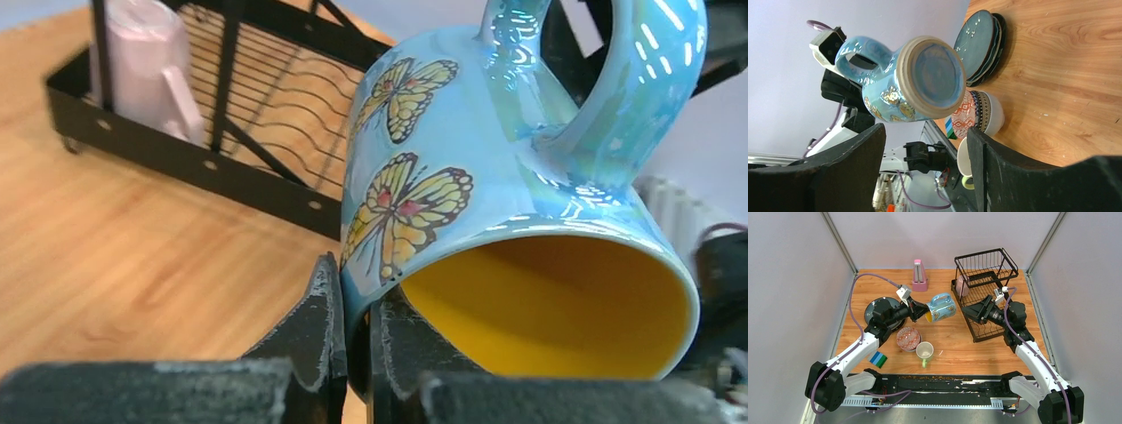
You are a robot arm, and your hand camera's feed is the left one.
Judging by depth only, is the pink mug located at column 144, row 62 nearer to the viewer than the blue butterfly mug located at column 512, row 150? True or false?
False.
Do you think the spot at column 739, row 266 or the spot at column 507, row 79 is closer to the camera?
spot at column 507, row 79
How far is the spot at column 119, row 304 to the blue butterfly mug located at column 512, row 150 in mm?
361
Farther one, the spot at column 436, row 149 or the spot at column 119, row 304?
spot at column 119, row 304
